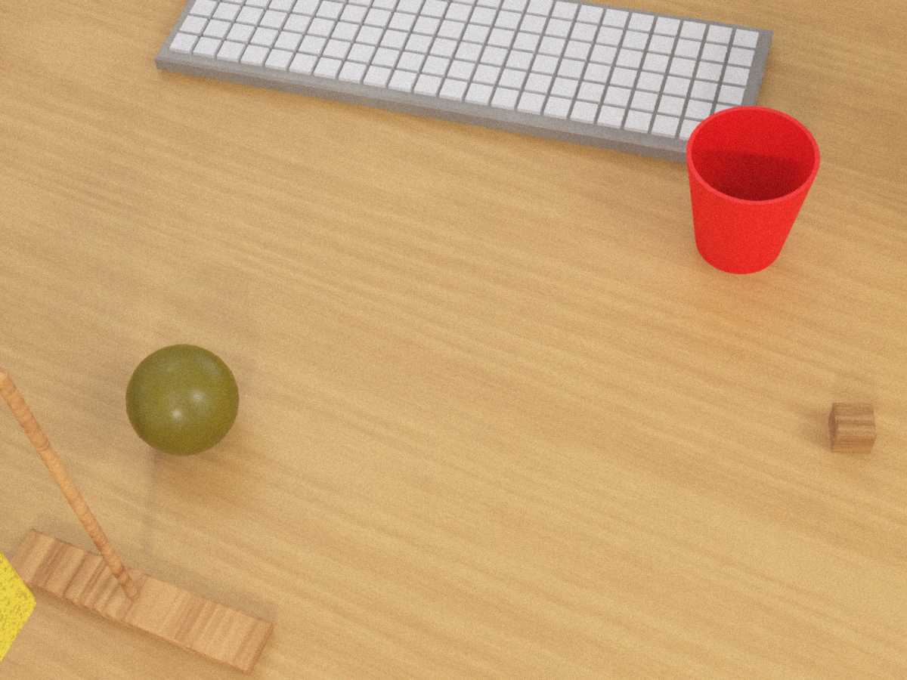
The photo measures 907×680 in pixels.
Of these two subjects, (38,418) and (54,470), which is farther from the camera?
(38,418)

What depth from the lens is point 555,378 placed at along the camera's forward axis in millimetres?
864

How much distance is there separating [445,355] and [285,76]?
265 mm

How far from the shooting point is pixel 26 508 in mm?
835

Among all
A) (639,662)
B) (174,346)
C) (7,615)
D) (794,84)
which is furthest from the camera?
(794,84)

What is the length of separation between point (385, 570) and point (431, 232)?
0.812 feet

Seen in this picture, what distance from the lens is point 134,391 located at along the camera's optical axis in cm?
80.9

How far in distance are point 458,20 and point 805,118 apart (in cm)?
26.1

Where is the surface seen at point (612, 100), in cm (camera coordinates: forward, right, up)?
(97.0, 11.1, 16.6)

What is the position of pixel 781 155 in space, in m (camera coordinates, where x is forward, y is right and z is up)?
(0.880, 0.207, 0.117)

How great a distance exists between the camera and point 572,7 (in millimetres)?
1025

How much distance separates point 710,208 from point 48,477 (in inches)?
17.09

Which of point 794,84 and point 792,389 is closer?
point 792,389

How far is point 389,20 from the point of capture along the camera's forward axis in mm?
1034

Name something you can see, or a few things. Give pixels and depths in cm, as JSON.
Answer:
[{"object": "cup", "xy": [750, 171], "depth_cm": 90.2}, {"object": "ball", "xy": [182, 400], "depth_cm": 79.9}]

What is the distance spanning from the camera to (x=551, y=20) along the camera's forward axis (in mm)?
1019

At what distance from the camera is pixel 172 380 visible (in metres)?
0.80

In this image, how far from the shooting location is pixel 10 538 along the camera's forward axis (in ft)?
2.71
